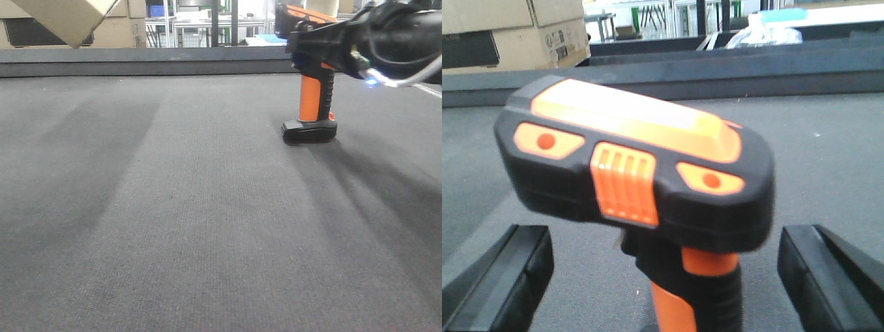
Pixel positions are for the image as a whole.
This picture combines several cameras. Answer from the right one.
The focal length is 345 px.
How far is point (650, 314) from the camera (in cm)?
26.3
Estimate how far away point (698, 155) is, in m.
0.125
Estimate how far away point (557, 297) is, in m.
0.285
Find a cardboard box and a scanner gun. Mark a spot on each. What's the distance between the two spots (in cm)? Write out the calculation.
Cardboard box: pixel (556, 38), depth ≈ 80.1 cm
Scanner gun: pixel (636, 173), depth ≈ 11.7 cm
Offset across the image ≈ 36.4 cm
Depth offset = 80.1 − 11.7 = 68.4 cm
Total distance = √(offset across the image² + depth offset²) = √(36.4² + 68.4²) = 77.5 cm
